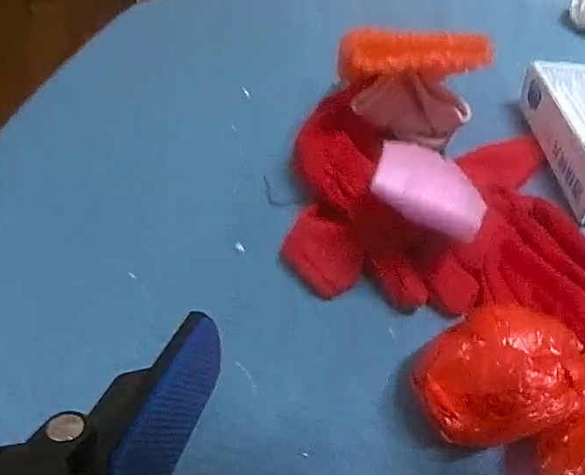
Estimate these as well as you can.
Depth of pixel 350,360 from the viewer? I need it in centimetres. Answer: 20.1 centimeters
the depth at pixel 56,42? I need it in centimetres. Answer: 183.6 centimeters
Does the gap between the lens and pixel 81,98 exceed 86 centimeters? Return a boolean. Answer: false
